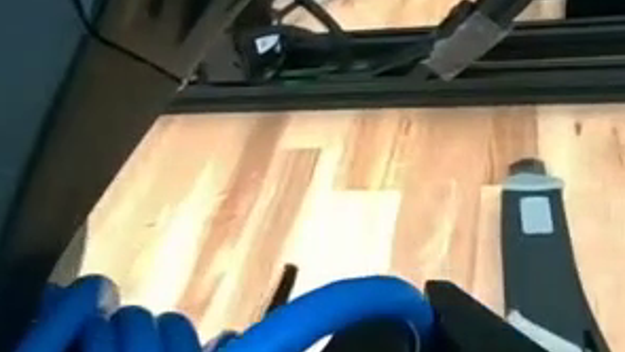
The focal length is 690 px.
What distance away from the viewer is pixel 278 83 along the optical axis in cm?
48.4

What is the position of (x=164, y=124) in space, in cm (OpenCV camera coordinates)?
(-10.8, -3.8, 50.7)

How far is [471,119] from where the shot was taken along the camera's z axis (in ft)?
1.424

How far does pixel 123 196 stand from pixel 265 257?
0.126m

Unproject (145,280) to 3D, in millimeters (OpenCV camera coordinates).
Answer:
(-92, 58, 379)

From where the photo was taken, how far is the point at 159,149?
48.2cm

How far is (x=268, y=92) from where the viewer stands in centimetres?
48.5

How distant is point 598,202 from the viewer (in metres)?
0.354

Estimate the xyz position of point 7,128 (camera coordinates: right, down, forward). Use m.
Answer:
(-0.030, -0.005, 0.069)

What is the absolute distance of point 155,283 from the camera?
14.78 inches

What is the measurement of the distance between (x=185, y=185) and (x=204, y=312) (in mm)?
114

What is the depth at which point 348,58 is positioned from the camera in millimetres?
482

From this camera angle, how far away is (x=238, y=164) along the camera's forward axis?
44.8cm

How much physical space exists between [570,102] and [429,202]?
0.121m

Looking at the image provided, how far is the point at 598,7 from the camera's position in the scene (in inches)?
18.51

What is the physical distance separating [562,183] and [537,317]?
0.100 meters
